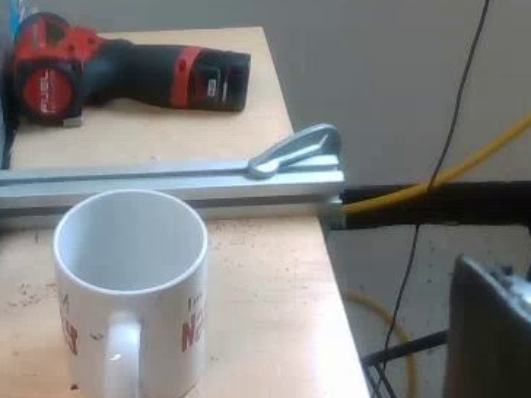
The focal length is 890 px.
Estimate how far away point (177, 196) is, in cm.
60.1
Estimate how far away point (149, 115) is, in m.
0.719
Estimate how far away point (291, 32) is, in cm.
145.7
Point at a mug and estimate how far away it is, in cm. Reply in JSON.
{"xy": [130, 298], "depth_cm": 43.1}
